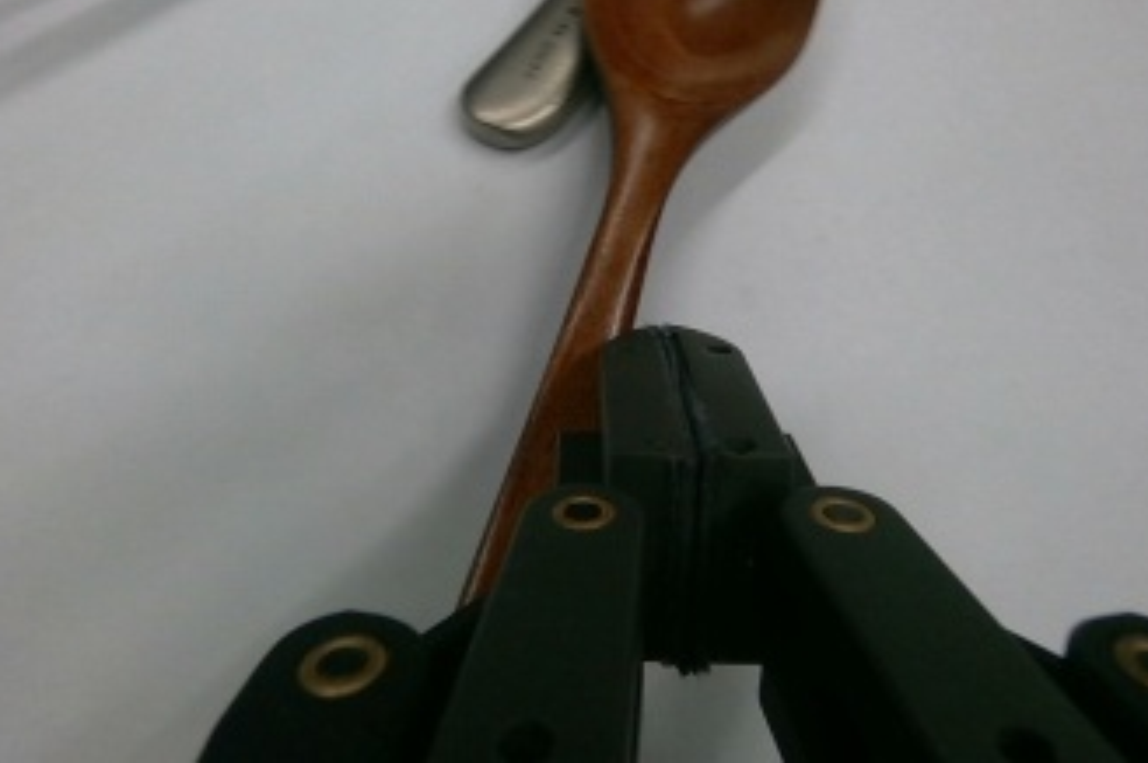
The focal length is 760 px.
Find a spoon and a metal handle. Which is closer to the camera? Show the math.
Spoon: at (705, 5), depth: about 11.1 cm
Metal handle: at (530, 89), depth: about 13.1 cm
Depths: 11.1 < 13.1
Answer: spoon
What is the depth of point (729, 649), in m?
0.076
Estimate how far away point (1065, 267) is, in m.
0.132
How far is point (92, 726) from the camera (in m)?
0.096
